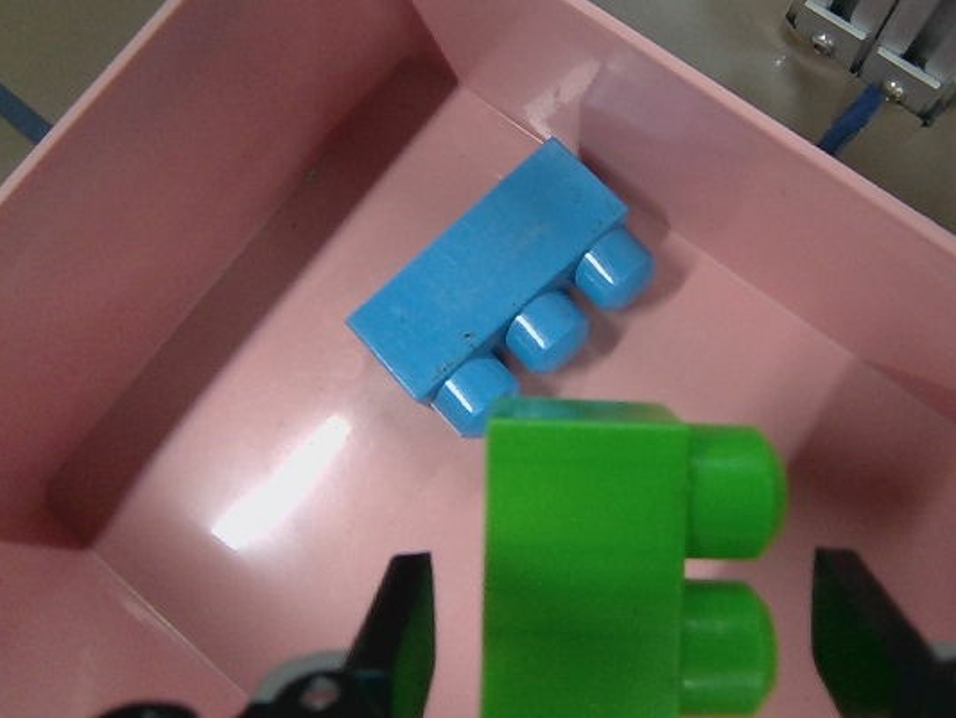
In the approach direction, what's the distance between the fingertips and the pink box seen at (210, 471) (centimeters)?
13.8

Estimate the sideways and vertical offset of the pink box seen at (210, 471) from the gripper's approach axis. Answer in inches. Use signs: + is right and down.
-5.4, 0.9

